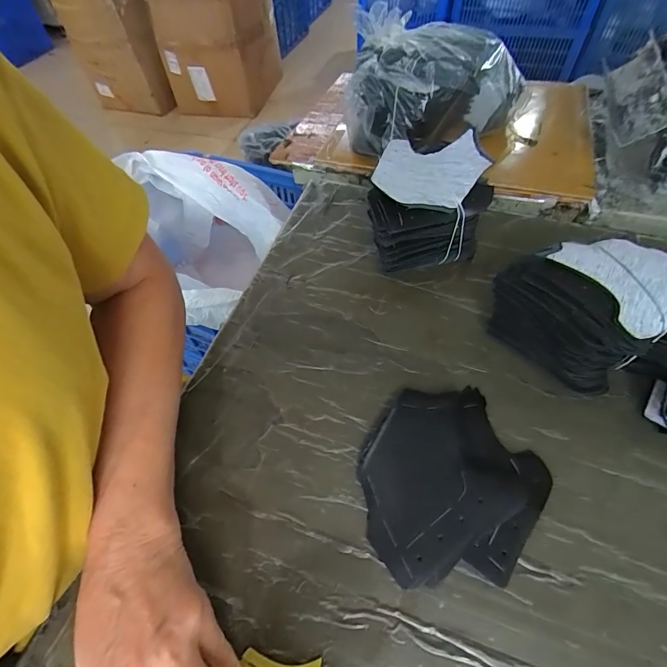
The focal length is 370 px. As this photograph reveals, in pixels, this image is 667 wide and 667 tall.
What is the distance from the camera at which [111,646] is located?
208 mm

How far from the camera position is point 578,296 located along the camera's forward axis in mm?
294

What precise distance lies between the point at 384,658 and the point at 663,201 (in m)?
0.604

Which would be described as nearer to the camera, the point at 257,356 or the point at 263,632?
the point at 263,632

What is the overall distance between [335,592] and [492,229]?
16.45 inches

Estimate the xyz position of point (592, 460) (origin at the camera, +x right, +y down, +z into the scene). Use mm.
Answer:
(222, 108, 317)

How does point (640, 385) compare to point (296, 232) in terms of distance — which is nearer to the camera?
point (640, 385)

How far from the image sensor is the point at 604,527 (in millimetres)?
291

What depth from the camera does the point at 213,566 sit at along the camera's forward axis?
28.2 cm

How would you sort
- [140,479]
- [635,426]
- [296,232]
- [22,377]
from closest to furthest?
[22,377]
[140,479]
[635,426]
[296,232]

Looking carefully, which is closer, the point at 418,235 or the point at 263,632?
the point at 263,632

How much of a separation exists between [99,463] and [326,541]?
0.574 ft

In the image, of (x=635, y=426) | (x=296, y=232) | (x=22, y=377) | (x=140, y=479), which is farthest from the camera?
(x=296, y=232)

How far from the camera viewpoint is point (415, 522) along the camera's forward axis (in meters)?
0.283

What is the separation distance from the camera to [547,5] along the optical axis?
1.681 meters

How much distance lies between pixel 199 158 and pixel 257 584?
0.803m

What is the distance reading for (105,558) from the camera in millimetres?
228

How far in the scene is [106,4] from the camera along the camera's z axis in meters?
1.850

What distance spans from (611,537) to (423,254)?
0.296m

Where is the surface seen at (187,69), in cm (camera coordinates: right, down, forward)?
(-80.0, -144.3, 202.8)

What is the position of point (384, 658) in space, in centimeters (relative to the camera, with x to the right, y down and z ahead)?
(3.4, 22.1, 25.2)

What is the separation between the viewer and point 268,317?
40.5 centimetres

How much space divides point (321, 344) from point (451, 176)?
0.217m
